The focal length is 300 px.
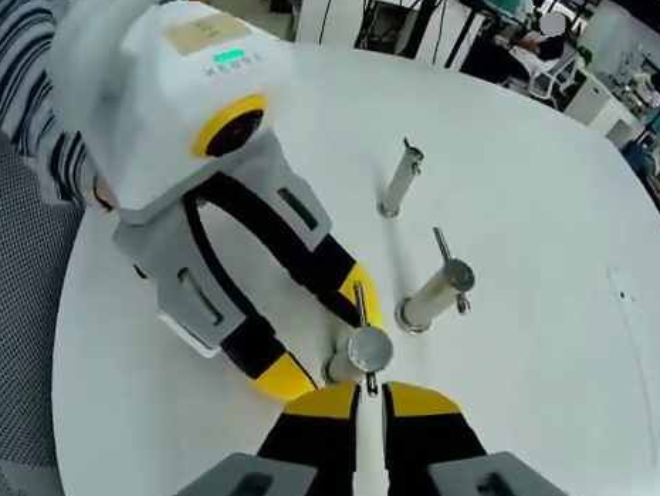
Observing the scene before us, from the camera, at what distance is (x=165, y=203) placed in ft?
0.321

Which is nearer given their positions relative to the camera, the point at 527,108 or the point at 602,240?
the point at 602,240

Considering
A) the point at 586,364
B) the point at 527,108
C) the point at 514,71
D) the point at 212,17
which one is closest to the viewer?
the point at 212,17

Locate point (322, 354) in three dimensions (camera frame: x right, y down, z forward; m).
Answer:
(-0.005, 0.064, 0.172)

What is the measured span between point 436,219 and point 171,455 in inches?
10.31

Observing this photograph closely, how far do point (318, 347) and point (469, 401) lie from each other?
10.7cm

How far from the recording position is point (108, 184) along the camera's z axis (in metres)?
0.074

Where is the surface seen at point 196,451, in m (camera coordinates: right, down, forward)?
(-0.078, 0.113, 0.128)

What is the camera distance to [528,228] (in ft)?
0.870

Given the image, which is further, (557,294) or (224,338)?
(557,294)

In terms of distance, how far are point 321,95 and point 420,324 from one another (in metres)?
0.276

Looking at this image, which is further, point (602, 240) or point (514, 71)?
point (514, 71)

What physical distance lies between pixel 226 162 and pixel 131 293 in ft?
0.394

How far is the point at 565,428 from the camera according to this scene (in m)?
0.155

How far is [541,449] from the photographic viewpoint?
0.145 metres

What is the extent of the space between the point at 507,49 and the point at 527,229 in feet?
7.025

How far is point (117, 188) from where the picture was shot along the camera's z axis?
7.3cm

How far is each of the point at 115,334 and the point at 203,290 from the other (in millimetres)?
107

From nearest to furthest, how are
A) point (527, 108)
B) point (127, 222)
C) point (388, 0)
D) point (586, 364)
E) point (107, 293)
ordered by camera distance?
point (127, 222)
point (107, 293)
point (586, 364)
point (527, 108)
point (388, 0)

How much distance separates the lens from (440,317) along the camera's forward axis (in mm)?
197

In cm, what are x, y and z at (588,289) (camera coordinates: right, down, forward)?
(28.2, 4.5, 23.7)

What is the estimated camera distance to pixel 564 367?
185 millimetres

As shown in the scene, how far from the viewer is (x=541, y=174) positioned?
332mm
